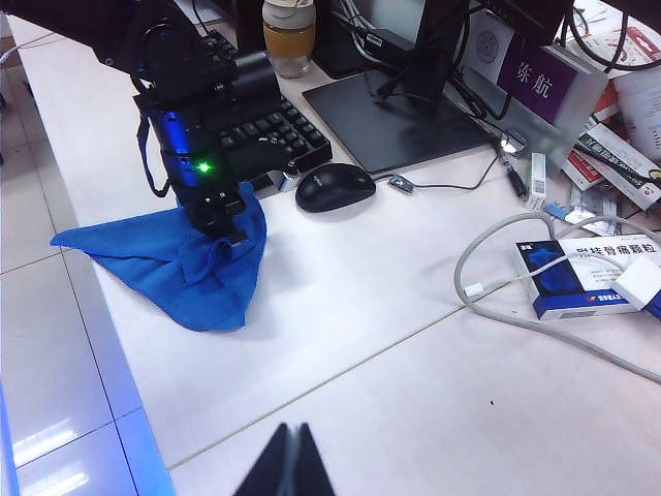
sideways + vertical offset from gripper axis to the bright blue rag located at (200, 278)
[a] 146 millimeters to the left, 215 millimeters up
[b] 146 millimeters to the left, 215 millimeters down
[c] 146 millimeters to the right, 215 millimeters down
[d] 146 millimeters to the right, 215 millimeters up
b
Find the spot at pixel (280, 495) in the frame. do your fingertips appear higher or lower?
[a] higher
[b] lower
a
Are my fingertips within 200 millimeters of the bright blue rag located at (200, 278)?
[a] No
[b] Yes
a
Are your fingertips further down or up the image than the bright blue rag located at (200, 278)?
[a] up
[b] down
b
